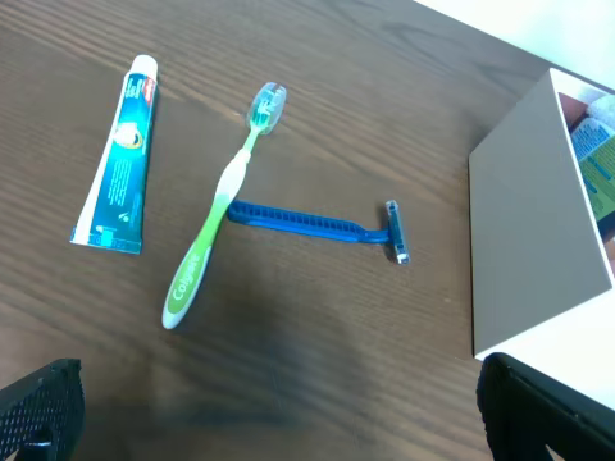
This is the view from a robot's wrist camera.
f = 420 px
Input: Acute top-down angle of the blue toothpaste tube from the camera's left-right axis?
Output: 82°
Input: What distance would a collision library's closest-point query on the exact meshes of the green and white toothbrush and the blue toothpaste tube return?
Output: 2 centimetres
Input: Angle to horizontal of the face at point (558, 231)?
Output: 86°
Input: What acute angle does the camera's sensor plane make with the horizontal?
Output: 40°
